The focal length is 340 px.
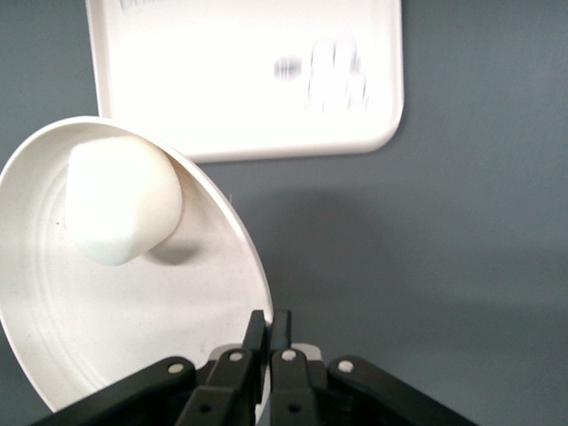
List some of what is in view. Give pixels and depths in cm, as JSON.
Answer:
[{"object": "plate", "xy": [134, 294], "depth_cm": 21.8}, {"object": "bun", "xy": [122, 202], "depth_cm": 17.7}]

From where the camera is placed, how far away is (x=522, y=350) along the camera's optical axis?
31.8 centimetres

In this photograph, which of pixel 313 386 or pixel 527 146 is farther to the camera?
pixel 527 146

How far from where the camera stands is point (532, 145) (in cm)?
29.7

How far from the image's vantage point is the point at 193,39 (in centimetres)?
33.9

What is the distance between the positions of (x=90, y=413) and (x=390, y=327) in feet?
0.98

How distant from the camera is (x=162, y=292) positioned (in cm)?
21.0

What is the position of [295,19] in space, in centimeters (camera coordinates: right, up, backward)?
(0.9, 18.2, -31.9)

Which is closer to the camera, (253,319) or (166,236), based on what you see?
(253,319)

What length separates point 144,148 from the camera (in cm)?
18.2

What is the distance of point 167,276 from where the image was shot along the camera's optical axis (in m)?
0.21

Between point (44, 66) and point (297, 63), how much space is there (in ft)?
0.93

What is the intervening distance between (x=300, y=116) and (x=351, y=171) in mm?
72

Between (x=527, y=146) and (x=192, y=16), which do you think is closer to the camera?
(x=527, y=146)

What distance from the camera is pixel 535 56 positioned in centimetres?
28.9

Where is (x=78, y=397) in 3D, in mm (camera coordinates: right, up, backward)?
(-131, -115, -214)

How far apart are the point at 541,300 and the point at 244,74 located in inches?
13.73

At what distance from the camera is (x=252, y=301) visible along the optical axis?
0.18m
